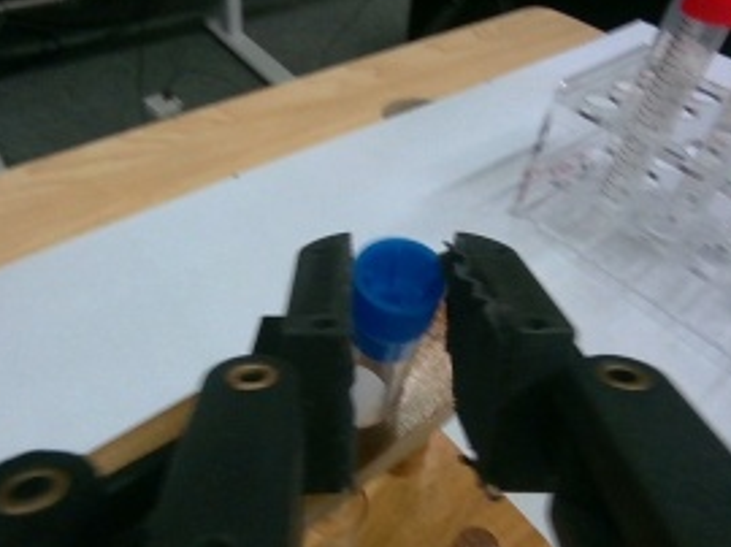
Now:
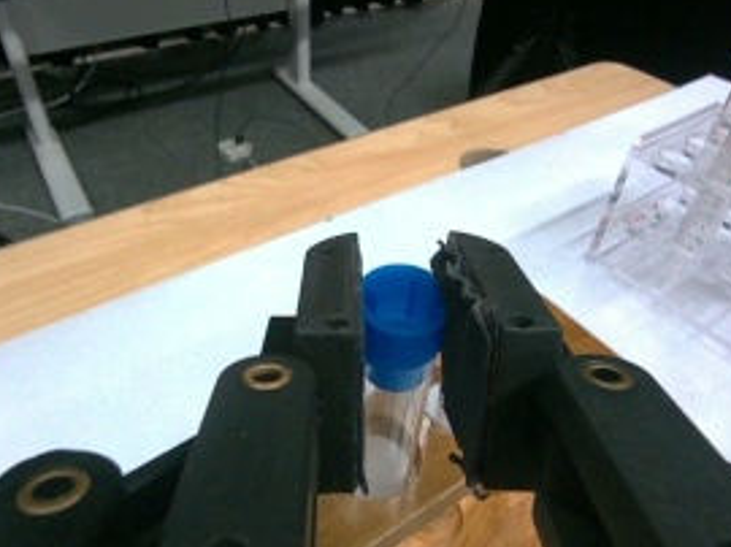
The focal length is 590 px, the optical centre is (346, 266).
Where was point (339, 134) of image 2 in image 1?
[268, 85]
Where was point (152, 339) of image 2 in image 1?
[27, 318]
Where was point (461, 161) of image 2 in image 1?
[384, 111]
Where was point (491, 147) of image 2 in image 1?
[416, 97]
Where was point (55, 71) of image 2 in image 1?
out of view
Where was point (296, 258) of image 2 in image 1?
[197, 220]
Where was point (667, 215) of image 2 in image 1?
[593, 166]
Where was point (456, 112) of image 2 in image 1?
[380, 60]
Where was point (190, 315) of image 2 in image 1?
[73, 288]
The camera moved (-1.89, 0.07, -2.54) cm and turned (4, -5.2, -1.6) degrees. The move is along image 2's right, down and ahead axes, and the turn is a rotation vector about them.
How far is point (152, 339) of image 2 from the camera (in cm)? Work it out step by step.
In image 1: (27, 318)
Lens distortion: small
Corrected for the turn = (27, 318) rotated by (-4, 5.2, 1.6) degrees = (89, 349)
Shift in x = 89 − 152 = -63 px
Pixels from centre = 89 − 346 = -257 px
Depth = (focal length × move right − pixels from centre × move ahead) / shift = (590 × (-1.89) − (-257) × (-2.54)) / (-63) = (-1115.1 − 652.78) / (-63) = -1767.88 / (-63) = 28.1 cm
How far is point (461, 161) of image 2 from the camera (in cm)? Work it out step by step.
In image 1: (384, 111)
Lens distortion: small
Corrected for the turn = (384, 111) rotated by (-4, 5.2, 1.6) degrees = (441, 155)
Shift in x = 441 − 461 = -20 px
Pixels from centre = 441 − 346 = 95 px
Depth = (focal length × move right − pixels from centre × move ahead) / shift = (590 × (-1.89) − 95 × (-2.54)) / (-20) = (-1115.1 − (-241.3)) / (-20) = -873.8 / (-20) = 43.7 cm
